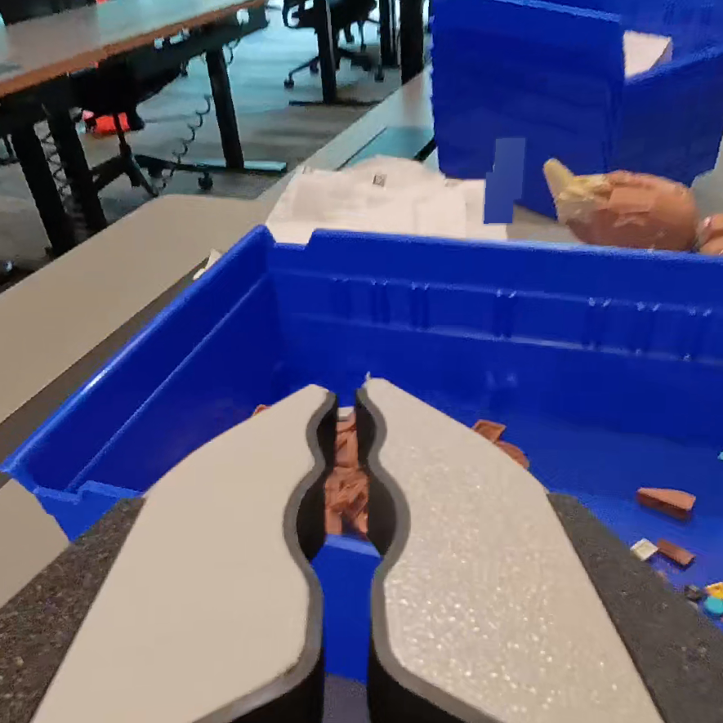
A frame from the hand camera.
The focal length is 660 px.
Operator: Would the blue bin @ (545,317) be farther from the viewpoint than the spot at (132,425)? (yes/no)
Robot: yes
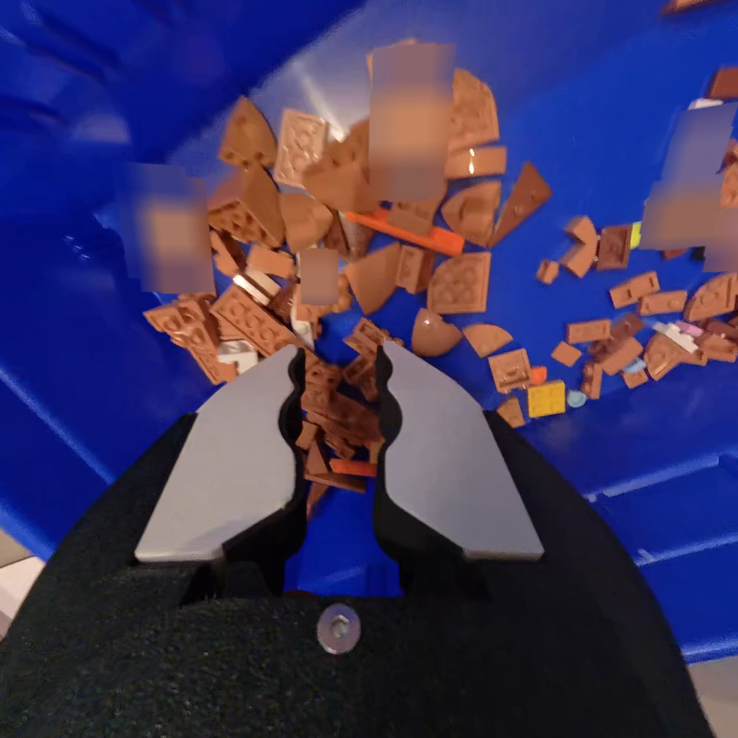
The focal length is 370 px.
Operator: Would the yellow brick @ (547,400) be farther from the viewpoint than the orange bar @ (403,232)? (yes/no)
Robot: yes
